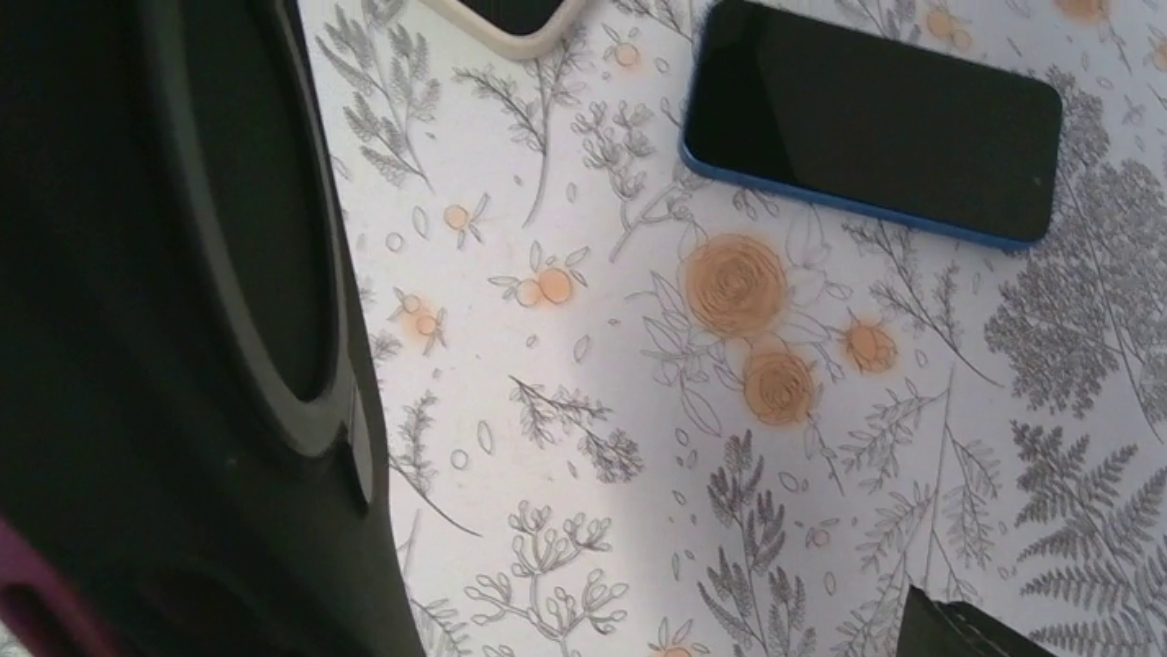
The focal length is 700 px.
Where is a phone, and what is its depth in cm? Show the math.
Position in the image: (840, 118)
Edges: (694, 81), (1055, 171)
Size in pixels = √((1055 - 694)² + (171 - 81)²) = 372 px
Real size ≈ 14.5 cm
Distance = focal length · real size / size in pixels = 700 · 14.5 / 372 = 27.3 cm
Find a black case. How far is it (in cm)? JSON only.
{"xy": [84, 347], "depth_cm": 4.5}
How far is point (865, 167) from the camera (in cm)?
26.2
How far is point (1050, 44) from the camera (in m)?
0.290
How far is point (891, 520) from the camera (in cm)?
25.9
